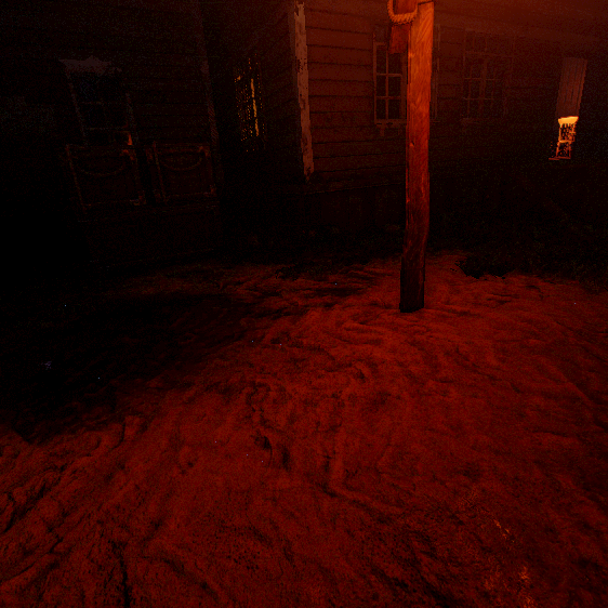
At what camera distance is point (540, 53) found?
6.99 metres

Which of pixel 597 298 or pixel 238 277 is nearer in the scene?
pixel 597 298

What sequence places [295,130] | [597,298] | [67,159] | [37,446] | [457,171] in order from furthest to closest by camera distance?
[457,171] > [295,130] > [67,159] > [597,298] > [37,446]

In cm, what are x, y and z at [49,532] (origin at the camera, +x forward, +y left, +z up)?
(136, 99, -88)

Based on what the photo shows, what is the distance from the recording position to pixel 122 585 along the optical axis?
1.18 meters

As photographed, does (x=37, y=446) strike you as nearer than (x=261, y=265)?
Yes

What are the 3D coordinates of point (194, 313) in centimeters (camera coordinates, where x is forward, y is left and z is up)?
(343, 110, -9)

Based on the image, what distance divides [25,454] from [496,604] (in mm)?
2100

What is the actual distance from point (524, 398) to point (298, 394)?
1.23 metres

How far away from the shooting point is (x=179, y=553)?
4.07ft

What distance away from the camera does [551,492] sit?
1393 millimetres

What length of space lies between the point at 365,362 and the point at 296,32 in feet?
15.6

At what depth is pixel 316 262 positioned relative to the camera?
4.90 m

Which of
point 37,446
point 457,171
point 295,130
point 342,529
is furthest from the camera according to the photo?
point 457,171

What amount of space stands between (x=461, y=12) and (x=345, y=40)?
2.48 meters

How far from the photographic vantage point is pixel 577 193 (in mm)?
5931

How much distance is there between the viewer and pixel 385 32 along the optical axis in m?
5.37

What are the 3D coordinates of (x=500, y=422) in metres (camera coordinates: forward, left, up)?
(1.76, -0.98, -0.59)

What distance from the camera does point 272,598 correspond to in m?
1.11

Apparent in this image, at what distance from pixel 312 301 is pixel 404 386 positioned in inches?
63.2

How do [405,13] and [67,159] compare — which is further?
[67,159]

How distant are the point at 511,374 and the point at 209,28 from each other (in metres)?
9.22

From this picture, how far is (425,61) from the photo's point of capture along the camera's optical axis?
2.37m
